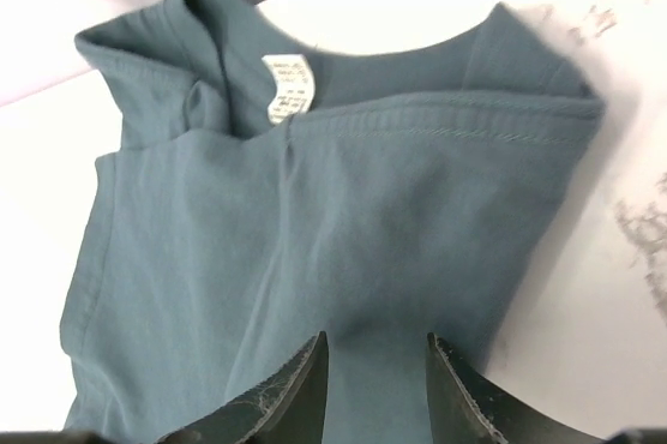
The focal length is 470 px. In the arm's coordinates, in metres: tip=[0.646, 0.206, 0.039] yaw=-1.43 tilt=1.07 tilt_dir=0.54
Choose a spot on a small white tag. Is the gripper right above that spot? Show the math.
Small white tag: pixel (288, 88)
Where the gripper would land: (380, 348)
Offset right in the image: about -0.045 m
Offset up in the image: about 0.102 m
Image right, in the arm's axes = (cos(yaw), sin(yaw)) = (cos(-1.43), sin(-1.43)) = (0.140, -0.990)
Image up, in the arm's axes = (-sin(yaw), cos(yaw)) = (0.990, 0.140)
Move = offset right * image right + offset up * image up = -0.045 * (0.140, -0.990) + 0.102 * (0.990, 0.140) = (0.095, 0.059) m
Goal = tip + move = (0.646, 0.206) + (0.095, 0.059) = (0.741, 0.265) m
Length of the move = sqrt(0.095^2 + 0.059^2) = 0.112 m
Lined up (within 0.02 m)? 0.112 >= 0.02, so no
